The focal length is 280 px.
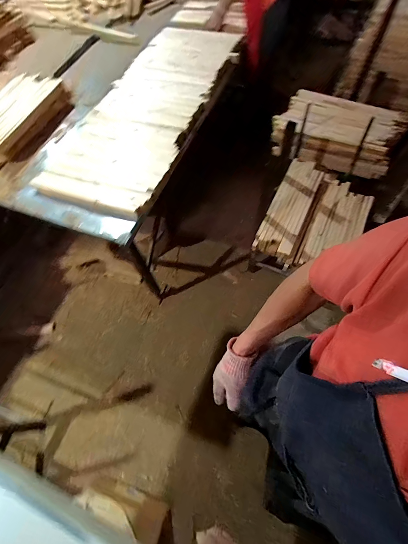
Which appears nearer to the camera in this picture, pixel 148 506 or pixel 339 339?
pixel 339 339

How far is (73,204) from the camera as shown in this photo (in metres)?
1.100

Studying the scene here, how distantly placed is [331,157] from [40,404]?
1.836 meters

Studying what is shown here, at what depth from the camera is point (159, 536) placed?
42.43 inches

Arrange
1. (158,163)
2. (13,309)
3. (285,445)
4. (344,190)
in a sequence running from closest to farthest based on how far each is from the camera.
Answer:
(285,445) → (158,163) → (344,190) → (13,309)

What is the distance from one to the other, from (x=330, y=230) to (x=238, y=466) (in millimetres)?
1122

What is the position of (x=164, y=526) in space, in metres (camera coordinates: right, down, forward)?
(-0.159, 1.017, 1.106)

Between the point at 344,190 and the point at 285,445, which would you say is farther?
the point at 344,190

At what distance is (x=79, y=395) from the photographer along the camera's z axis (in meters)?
1.386

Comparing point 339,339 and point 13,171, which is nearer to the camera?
point 339,339

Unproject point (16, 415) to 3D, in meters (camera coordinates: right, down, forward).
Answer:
(-0.885, 0.679, 1.310)

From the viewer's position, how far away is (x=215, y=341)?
1.465 m

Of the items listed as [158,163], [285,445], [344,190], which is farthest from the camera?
[344,190]

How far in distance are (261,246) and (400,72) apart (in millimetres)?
1228

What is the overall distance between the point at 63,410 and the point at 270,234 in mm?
1283

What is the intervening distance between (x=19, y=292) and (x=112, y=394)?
745 mm

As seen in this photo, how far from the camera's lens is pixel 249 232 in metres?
1.863

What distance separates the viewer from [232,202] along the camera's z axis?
172.7cm

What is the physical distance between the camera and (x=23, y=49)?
1687 mm

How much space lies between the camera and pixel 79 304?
162.8 cm

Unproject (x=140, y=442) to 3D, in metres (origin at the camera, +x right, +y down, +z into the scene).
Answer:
(-0.289, 0.774, 1.258)

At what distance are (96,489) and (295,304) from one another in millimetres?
1256

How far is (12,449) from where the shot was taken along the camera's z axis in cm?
123.3
